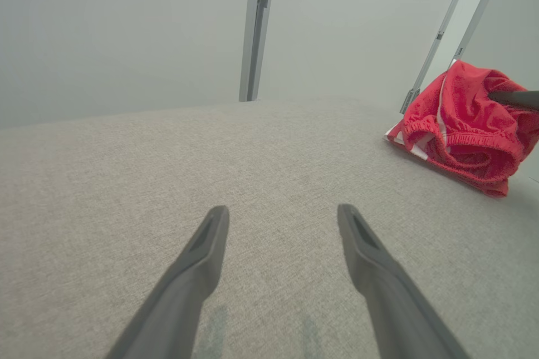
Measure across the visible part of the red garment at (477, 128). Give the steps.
Real size ≈ 13.5 cm
Endpoints: (424, 90), (521, 161)
Apparent size = √((521 − 424)² + (161 − 90)²) = 120 px
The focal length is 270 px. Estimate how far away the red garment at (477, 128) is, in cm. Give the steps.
Distance = focal length × real size ÷ apparent size = 270 × 13.5 ÷ 120 = 30.4 cm
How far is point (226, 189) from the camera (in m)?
0.211
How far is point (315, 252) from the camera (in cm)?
18.2
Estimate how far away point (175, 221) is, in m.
0.175
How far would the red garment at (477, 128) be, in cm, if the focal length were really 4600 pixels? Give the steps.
Distance = focal length × real size ÷ apparent size = 4600 × 13.5 ÷ 120 = 517.5 cm
